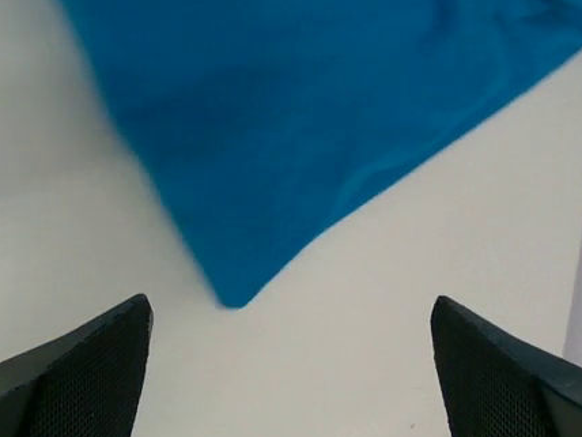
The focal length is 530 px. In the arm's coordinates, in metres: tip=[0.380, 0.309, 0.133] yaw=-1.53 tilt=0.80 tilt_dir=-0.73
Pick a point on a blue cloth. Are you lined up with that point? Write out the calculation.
Blue cloth: at (286, 60)
Going straight down, the gripper lands at: (143, 208)
Gap right in the image ≈ 0.074 m
Gap up in the image ≈ 0.062 m
Image right, in the arm's axes = (cos(yaw), sin(yaw)) = (cos(-1.53), sin(-1.53)) = (0.041, -0.999)
Image up, in the arm's axes = (-sin(yaw), cos(yaw)) = (0.999, 0.041)
Move = gap right × image right + gap up × image up = 0.074 × (0.041, -0.999) + 0.062 × (0.999, 0.041) = (0.065, -0.071) m
New position = tip + move = (0.380, 0.309) + (0.065, -0.071) = (0.445, 0.238) m
Distance to move = √(0.065² + (-0.071)²) = 0.096 m
Lined up (within 0.02 m)? 0.096 ≥ 0.02, so no
